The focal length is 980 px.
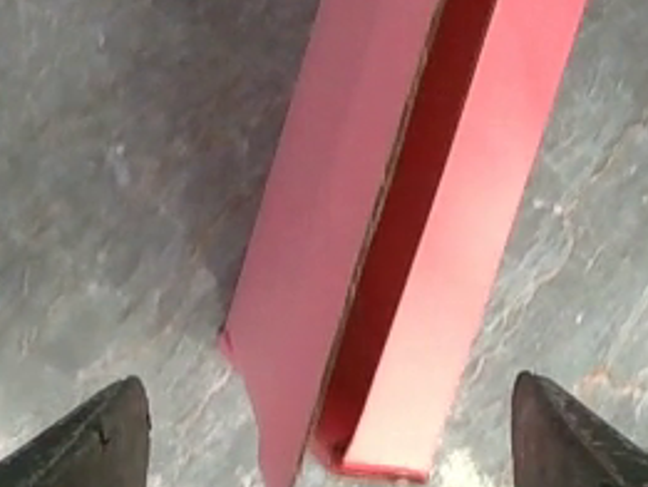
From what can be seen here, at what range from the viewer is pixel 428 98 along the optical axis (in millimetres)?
195

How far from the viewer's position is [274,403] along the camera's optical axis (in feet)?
0.654

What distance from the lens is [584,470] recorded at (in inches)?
4.01

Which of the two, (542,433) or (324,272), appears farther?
(324,272)

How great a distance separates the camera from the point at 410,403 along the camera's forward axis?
0.201 metres

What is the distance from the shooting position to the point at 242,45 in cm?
25.4

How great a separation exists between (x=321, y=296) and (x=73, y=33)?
99 mm

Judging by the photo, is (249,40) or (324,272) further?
(249,40)

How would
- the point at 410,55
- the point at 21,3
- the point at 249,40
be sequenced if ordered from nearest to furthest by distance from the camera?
the point at 410,55 → the point at 21,3 → the point at 249,40

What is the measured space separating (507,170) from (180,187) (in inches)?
3.74

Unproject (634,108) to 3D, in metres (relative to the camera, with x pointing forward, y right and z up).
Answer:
(0.302, 0.097, 0.042)

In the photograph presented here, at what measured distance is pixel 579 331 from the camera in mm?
315

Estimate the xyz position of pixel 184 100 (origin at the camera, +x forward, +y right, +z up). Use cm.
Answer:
(25.2, -3.6, 3.6)

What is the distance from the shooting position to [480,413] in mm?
308

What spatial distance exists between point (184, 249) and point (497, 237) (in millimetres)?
94

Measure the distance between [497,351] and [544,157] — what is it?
6.2 cm

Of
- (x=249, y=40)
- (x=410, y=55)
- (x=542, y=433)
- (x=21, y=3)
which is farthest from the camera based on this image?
(x=249, y=40)

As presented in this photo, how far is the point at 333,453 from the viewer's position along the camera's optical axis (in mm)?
199

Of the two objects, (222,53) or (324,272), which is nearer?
(324,272)

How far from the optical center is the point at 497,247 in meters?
0.202

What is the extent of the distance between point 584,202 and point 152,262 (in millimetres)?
136

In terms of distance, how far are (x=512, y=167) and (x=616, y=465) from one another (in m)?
0.103

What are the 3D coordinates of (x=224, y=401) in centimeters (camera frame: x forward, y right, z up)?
(27.6, -2.8, -4.5)
